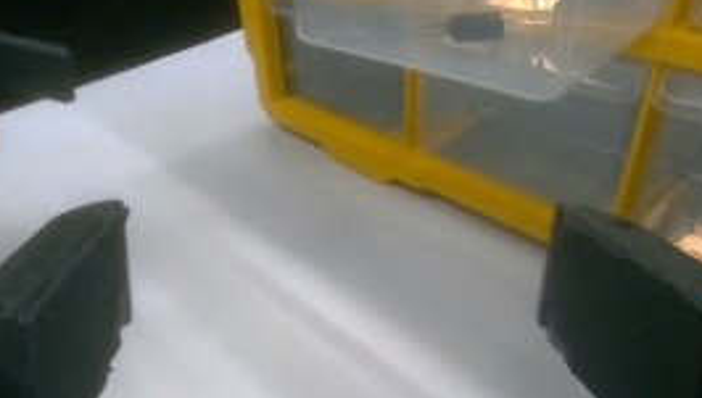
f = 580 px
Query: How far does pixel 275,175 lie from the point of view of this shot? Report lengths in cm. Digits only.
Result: 37.6
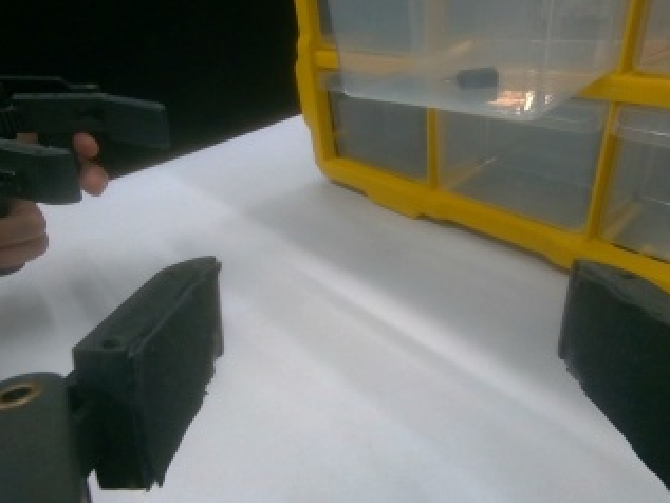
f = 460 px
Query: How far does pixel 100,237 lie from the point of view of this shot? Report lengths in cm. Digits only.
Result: 40.8
